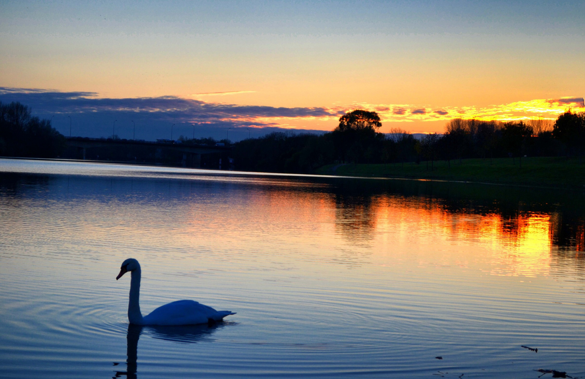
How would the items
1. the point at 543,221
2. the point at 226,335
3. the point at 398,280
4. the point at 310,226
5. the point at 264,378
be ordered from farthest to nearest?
the point at 543,221 → the point at 310,226 → the point at 398,280 → the point at 226,335 → the point at 264,378

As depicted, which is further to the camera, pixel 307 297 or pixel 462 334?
pixel 307 297

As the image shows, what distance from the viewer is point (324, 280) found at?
11.2 m

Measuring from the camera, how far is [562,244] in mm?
18031

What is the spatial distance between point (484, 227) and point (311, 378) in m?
17.8

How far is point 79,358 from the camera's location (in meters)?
6.57

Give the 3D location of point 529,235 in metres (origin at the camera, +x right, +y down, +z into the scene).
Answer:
(8.80, 1.70, 20.30)

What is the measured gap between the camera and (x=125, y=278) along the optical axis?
10742 millimetres

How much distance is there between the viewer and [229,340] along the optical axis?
7.46 m

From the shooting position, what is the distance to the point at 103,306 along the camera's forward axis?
8641 millimetres

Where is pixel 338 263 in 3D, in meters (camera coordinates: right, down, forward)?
(1.13, 1.79, 13.32)

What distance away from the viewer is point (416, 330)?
812 cm

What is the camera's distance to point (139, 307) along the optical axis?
768cm

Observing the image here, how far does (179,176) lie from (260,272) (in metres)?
55.4

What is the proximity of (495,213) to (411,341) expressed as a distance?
2300 centimetres

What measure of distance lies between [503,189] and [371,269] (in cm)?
4995

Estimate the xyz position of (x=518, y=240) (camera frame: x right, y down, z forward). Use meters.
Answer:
(7.79, 1.76, 18.83)

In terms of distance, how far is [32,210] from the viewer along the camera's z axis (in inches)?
826

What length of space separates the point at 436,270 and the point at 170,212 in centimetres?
1349

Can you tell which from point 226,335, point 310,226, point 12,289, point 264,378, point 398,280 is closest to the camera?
point 264,378

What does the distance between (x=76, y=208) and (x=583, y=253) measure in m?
18.8

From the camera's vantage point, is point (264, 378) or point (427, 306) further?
point (427, 306)

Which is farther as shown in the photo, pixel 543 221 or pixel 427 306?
pixel 543 221
